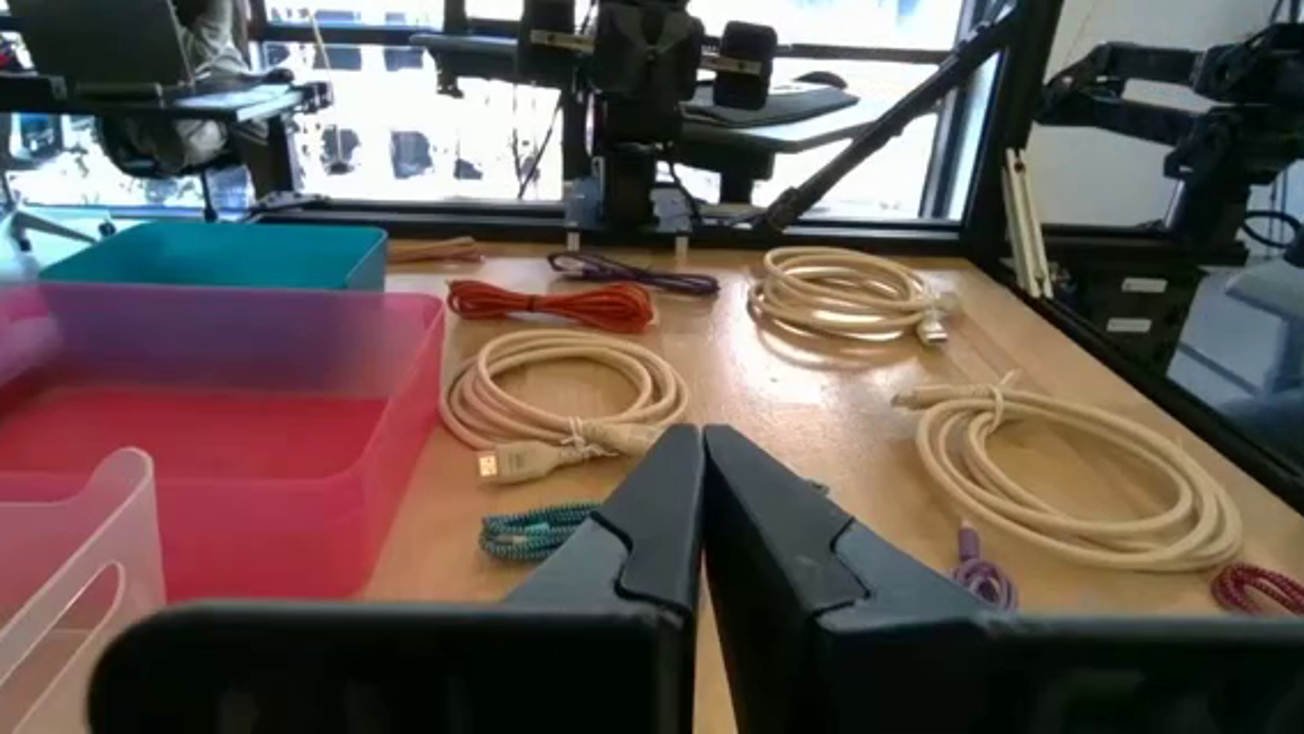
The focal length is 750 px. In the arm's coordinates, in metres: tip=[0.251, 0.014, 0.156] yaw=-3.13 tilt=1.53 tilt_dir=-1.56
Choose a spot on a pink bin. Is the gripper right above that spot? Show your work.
Pink bin: at (267, 387)
Spot straight below the gripper: below the image
Gap right in the image ≈ -0.224 m
Gap up in the image ≈ 0.312 m
Image right, in the arm's axes = (cos(yaw), sin(yaw)) = (cos(-3.13), sin(-3.13)) = (-1.000, -0.012)
Image up, in the arm's axes = (-sin(yaw), cos(yaw)) = (0.012, -1.000)
Move = gap right × image right + gap up × image up = -0.224 × (-1.000, -0.012) + 0.312 × (0.012, -1.000) = (0.228, -0.309) m
Target = tip + move = (0.251, 0.014) + (0.228, -0.309) = (0.479, -0.295) m
Length of the move = √(0.228² + (-0.309)²) = 0.384 m
Lined up (within 0.02 m)? 0.384 ≥ 0.02, so no
